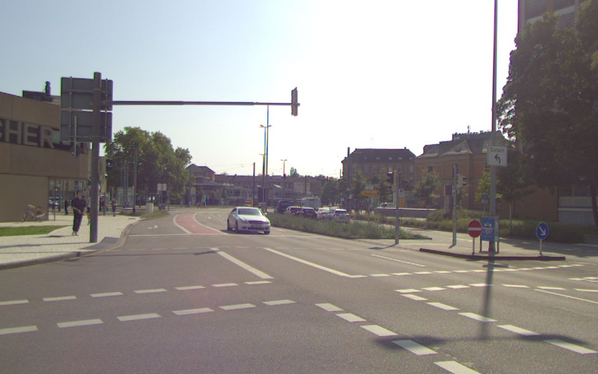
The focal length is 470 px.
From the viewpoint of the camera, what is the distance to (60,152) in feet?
104

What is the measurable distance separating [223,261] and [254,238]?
711cm

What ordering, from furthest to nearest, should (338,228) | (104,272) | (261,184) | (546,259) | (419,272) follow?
(261,184), (338,228), (546,259), (419,272), (104,272)

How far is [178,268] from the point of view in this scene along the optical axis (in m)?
9.80

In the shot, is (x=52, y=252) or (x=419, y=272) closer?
(x=419, y=272)

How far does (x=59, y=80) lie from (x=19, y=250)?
25.9 ft

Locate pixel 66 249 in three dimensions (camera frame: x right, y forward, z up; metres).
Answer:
(-6.41, 12.66, -1.64)

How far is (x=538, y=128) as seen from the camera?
36.8m

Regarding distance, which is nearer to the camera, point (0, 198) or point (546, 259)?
point (546, 259)

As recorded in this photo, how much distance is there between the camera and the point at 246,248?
14.1 metres

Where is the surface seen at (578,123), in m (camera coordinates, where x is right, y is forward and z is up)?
(18.17, 32.17, 3.96)

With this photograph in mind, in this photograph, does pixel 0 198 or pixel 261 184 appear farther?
pixel 261 184

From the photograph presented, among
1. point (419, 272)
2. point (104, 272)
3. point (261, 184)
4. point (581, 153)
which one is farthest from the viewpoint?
point (261, 184)

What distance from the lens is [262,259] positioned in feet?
37.9

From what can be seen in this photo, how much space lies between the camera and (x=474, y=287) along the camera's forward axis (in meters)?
9.01

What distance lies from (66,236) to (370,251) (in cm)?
1111

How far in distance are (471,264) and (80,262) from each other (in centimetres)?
997

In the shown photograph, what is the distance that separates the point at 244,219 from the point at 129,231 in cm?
600

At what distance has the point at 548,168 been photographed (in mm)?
38638

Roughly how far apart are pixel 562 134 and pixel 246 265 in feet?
97.5

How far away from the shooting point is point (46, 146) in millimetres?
30575

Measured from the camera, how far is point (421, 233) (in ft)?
85.0

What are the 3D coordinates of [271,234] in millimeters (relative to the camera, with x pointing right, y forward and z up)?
(-1293, 21687, -2095)
